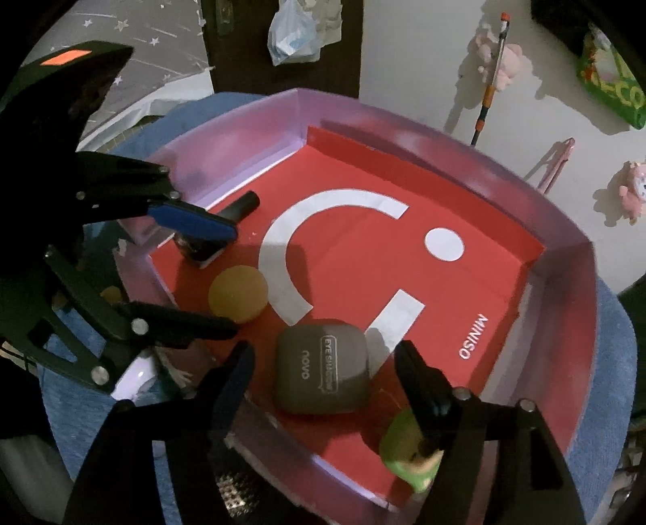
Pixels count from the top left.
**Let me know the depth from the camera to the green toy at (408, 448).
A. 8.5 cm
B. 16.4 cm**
A

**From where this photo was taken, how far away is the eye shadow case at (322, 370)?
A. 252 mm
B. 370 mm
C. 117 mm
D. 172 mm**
C

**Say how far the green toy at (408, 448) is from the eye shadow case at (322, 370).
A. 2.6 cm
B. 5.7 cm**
B

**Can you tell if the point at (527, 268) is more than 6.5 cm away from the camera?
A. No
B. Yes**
B

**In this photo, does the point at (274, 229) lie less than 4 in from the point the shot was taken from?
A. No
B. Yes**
A

